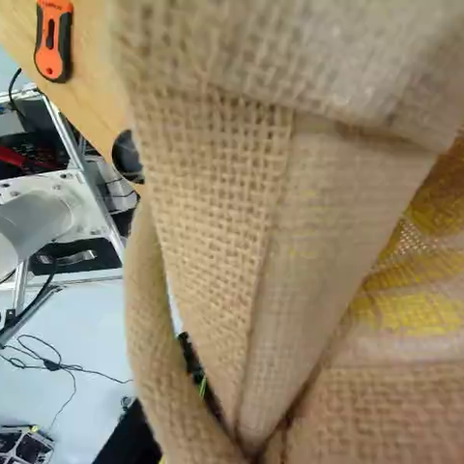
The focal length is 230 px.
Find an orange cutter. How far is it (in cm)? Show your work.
Location: (54, 40)
Edges: (36, 42), (71, 42)
Size in pixels = 71 - 36 = 35 px
True size ≈ 4.7 cm
Distance = focal length · true size / size in pixels = 230 · 4.7 / 35 = 30.9 cm
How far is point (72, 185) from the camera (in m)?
0.552
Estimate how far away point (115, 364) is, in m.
1.863
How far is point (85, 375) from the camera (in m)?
1.924
